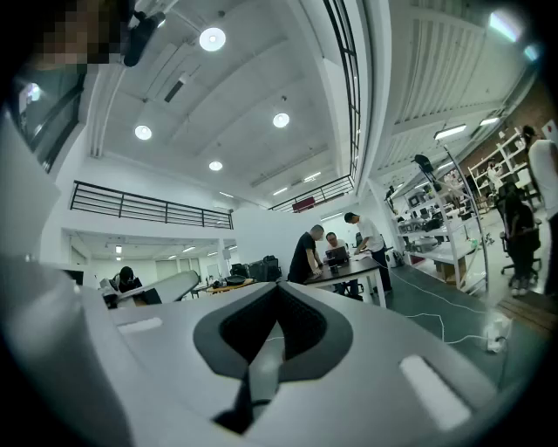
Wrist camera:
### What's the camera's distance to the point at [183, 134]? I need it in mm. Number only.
3928

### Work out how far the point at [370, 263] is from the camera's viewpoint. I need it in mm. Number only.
1254

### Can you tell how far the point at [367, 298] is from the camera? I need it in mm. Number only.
1756

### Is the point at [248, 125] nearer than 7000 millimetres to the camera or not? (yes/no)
yes

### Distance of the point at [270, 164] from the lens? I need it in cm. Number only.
707.6

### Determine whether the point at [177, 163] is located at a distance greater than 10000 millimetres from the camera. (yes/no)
no

